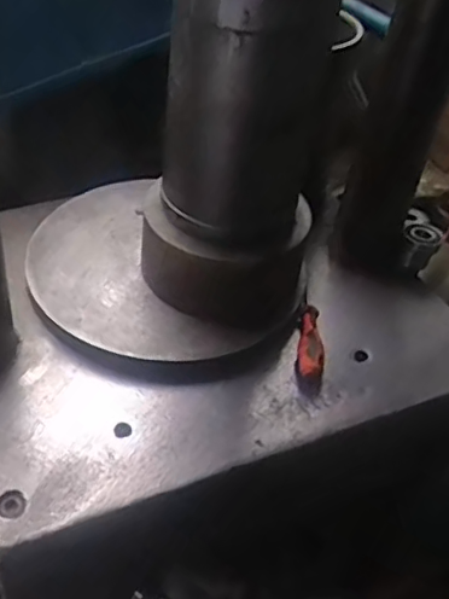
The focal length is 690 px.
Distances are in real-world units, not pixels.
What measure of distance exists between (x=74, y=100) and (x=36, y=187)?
21.1cm

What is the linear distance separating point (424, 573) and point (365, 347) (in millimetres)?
394

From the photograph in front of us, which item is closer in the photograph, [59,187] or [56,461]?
[56,461]

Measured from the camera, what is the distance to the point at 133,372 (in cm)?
57.8

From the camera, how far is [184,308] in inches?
24.01

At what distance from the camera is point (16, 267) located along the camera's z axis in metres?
0.65

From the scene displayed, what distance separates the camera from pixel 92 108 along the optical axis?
790 millimetres

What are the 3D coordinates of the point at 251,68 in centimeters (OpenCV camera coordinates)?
(1.8, -16.0, 48.5)

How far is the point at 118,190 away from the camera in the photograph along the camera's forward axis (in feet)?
2.50

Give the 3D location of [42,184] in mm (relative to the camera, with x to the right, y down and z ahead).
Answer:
(-258, -164, 960)

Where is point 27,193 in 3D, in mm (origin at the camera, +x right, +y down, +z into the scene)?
(-292, -156, 997)

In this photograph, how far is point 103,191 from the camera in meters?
0.75

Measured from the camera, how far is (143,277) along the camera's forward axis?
0.64 meters

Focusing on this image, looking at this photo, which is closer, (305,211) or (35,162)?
(305,211)

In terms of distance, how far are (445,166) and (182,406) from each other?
3.104 feet

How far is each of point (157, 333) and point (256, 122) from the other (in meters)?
0.19

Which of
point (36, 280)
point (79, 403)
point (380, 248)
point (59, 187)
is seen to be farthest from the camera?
point (59, 187)

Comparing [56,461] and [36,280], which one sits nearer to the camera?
[56,461]

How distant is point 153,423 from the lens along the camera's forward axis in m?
0.55

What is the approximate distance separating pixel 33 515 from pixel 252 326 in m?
0.24

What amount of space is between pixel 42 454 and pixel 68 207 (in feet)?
0.96

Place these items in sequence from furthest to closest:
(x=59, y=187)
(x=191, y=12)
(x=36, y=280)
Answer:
1. (x=59, y=187)
2. (x=36, y=280)
3. (x=191, y=12)

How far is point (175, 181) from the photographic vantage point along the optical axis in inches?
22.27
